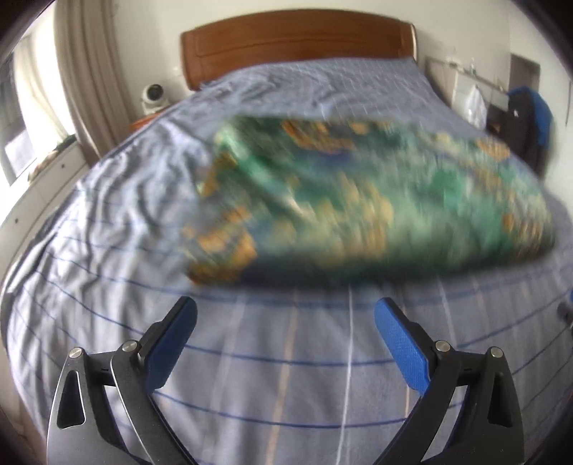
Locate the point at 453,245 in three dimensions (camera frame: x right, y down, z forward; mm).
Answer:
(155, 7, 160)

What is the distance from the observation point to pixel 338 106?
63.5 cm

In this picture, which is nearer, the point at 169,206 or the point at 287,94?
the point at 169,206

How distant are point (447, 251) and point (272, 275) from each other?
0.159m

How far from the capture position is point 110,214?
0.312 m

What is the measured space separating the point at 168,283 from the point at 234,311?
0.278ft

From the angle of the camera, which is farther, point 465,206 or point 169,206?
point 169,206

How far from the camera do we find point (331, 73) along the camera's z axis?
1.067 m

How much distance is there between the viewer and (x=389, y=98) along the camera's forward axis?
30.04 inches

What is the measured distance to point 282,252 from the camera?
16.9 cm

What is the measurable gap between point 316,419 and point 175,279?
179mm

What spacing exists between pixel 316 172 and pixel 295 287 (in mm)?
115

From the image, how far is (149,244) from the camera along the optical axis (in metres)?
0.246

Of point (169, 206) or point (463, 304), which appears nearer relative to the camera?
point (463, 304)

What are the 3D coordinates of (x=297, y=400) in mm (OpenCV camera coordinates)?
(9, 107, 117)

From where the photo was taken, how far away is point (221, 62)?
125.3cm

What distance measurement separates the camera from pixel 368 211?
17.8 cm

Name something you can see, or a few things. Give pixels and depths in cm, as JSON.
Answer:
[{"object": "folded cloth", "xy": [362, 200], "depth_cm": 18.6}]
